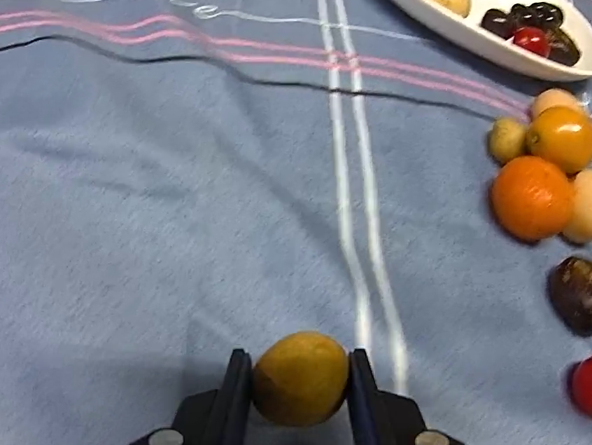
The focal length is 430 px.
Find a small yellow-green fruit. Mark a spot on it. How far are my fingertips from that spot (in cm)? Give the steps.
Where the fingertips would meet: at (295, 363), depth ≈ 13.1 cm
Small yellow-green fruit: at (301, 379), depth ≈ 10.8 cm
Forward = object depth - fingertip depth = 10.8 - 13.1 = -2.3 cm
Right of the fingertips ≈ 0.2 cm
Down from the fingertips ≈ -0.2 cm
Total distance = √(forward² + right² + down²) = √((-2.3)² + 0.2² + (-0.2)²) = 2.3 cm
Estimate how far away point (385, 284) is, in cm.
17.9
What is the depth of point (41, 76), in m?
0.196
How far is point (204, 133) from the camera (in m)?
0.199
